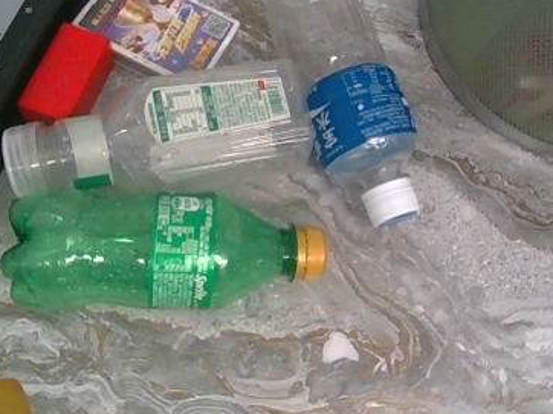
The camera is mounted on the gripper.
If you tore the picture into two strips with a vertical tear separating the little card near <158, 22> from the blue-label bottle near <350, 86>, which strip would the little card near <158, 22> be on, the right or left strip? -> left
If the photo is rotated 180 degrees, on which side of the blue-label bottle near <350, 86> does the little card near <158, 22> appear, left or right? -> right
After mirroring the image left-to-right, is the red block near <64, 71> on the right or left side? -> right
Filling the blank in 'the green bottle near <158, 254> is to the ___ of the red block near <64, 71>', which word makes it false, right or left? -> left
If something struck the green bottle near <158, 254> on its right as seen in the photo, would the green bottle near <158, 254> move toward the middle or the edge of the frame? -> the edge
